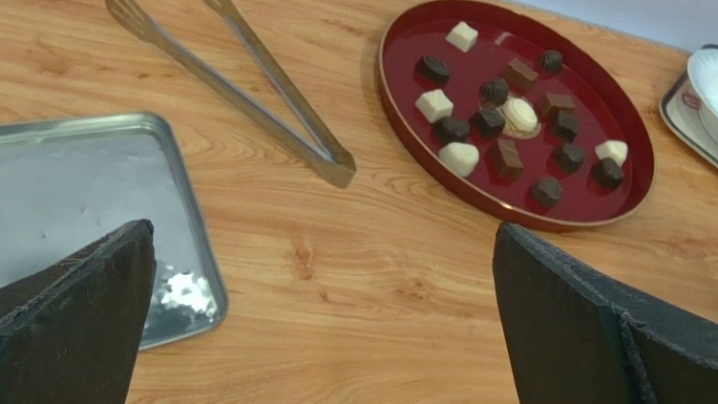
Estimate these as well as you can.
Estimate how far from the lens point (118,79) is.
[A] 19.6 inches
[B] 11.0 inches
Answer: [A]
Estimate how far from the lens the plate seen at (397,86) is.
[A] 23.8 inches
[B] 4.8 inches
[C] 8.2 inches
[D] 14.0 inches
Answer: [A]
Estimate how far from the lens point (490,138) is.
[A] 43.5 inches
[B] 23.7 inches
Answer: [B]
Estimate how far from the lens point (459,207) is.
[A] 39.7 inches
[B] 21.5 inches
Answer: [B]
